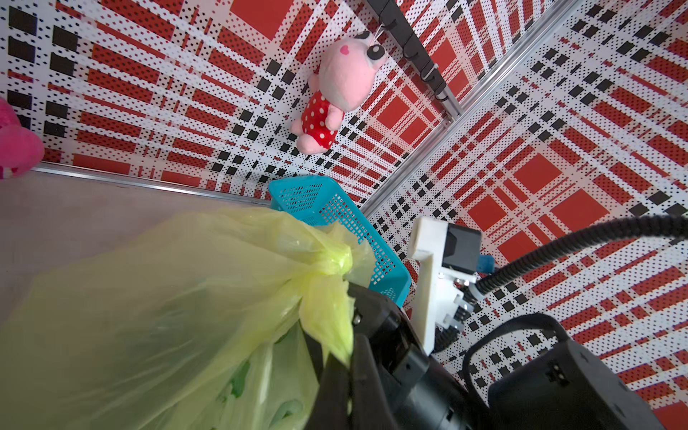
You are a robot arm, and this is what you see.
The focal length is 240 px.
**Question:** Depth of point [78, 19] from the viewer?
**Answer:** roughly 28.0 cm

**Question:** the depth at point [628, 251]?
**Answer:** roughly 48.0 cm

**Question:** Point [526, 283] from point [628, 251], distance?
**Answer:** roughly 18.4 cm

